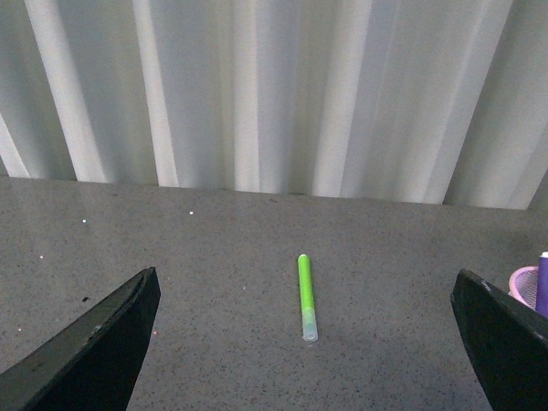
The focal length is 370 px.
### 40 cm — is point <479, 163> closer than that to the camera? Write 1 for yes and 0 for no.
0

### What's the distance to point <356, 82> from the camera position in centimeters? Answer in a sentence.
Point <356, 82> appears at a camera distance of 55.1 cm.

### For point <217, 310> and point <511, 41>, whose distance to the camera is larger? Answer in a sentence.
Comparing how far point <217, 310> and point <511, 41> are from the camera, the farther is point <511, 41>.

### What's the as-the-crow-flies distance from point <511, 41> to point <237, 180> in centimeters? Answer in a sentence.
A straight line from point <511, 41> to point <237, 180> would be 49.1 cm long.

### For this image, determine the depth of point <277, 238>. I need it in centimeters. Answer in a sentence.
Along the camera's viewing axis, point <277, 238> is 55.9 cm out.

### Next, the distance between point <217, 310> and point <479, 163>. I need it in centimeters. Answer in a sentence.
Measured in 3D, the distance from point <217, 310> to point <479, 163> is 53.4 cm.

